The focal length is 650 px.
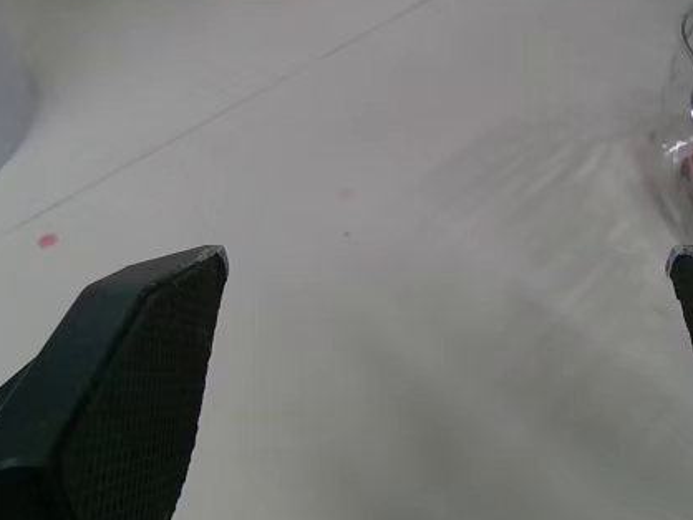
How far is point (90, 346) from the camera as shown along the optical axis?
6.8 cm

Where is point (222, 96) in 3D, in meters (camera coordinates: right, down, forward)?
(-0.066, -0.087, 0.348)

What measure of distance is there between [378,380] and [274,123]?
15.4 centimetres

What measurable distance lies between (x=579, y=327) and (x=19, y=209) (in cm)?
25.2

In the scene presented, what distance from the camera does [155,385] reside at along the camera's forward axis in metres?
0.075

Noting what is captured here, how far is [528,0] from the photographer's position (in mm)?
392

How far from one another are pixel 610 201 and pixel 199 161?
19.4cm

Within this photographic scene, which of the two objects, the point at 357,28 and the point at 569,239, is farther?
the point at 357,28

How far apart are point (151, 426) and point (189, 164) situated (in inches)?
10.13

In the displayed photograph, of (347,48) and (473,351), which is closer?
(473,351)

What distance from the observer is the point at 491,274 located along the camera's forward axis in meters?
0.267

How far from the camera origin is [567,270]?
267 mm

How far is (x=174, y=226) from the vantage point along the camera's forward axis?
0.293m

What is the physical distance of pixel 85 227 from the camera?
296 mm

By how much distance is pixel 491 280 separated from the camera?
10.46 inches

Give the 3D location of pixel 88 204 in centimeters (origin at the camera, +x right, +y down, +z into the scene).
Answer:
(-11.8, -2.6, 30.5)

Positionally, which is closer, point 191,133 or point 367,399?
point 367,399

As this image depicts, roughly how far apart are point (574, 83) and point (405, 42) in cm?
10.0

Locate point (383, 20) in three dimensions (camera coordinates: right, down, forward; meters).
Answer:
(0.023, -0.145, 0.385)

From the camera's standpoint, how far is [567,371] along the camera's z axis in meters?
0.238

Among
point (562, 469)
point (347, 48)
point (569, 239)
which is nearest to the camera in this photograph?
point (562, 469)

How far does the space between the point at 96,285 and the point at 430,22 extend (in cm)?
34.4

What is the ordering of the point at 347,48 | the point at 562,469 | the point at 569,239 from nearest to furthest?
the point at 562,469, the point at 569,239, the point at 347,48
